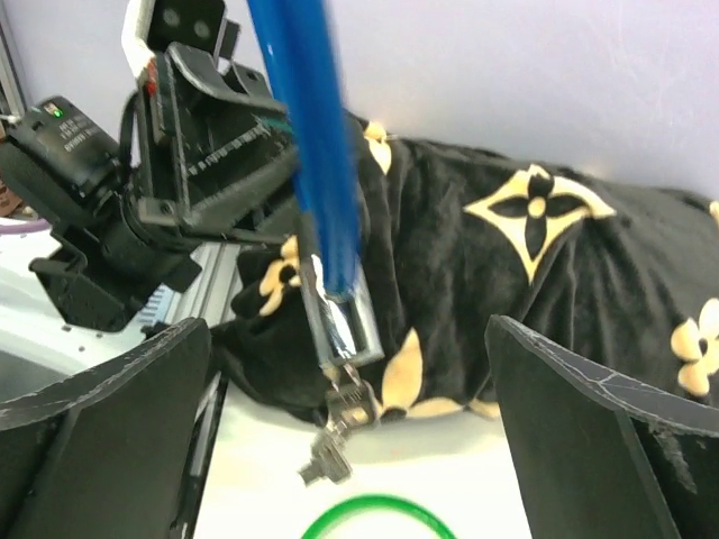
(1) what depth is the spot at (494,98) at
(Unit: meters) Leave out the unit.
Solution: 0.599
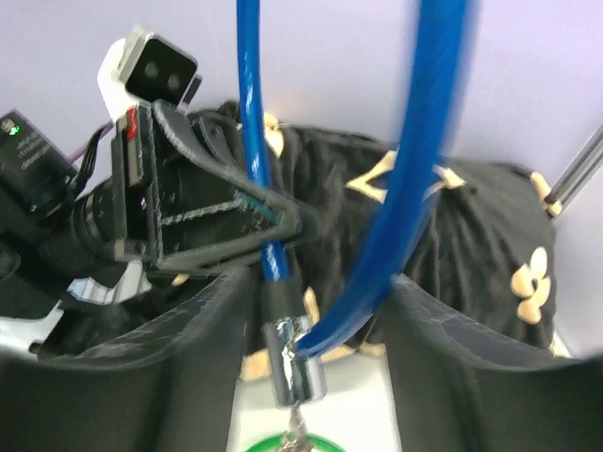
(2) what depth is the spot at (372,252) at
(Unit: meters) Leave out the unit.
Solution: 0.111
